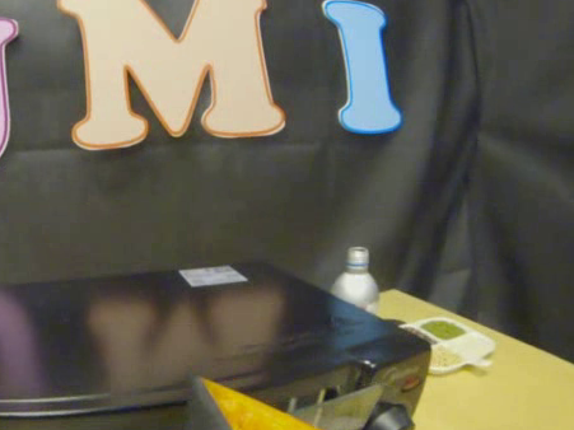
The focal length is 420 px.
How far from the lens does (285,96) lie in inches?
26.87

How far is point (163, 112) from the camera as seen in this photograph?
591 mm

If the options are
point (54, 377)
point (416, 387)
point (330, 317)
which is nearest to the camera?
point (54, 377)

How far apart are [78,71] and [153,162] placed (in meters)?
0.195

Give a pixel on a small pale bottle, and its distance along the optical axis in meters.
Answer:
[358,276], 0.510 meters

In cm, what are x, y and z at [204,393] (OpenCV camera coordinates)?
(-2.4, 7.3, 13.6)

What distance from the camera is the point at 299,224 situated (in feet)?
2.409

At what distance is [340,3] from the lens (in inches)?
28.16

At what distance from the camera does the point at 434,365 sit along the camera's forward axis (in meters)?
0.496

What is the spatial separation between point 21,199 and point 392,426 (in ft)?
1.881

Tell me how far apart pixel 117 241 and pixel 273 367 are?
0.478 metres

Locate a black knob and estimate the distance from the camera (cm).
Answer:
(390, 426), 20.2 cm

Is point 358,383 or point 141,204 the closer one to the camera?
point 358,383

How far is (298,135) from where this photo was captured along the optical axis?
70.4 cm

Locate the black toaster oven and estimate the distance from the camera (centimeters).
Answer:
[141,333], 21.3 centimeters

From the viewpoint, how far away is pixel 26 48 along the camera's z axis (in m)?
0.481

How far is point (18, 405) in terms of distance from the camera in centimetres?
12.5

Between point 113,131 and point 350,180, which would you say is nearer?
point 113,131

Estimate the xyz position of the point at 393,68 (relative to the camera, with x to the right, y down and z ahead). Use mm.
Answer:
(248, -327, 791)

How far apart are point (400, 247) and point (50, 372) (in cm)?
78.6

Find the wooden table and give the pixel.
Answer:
(536, 416)
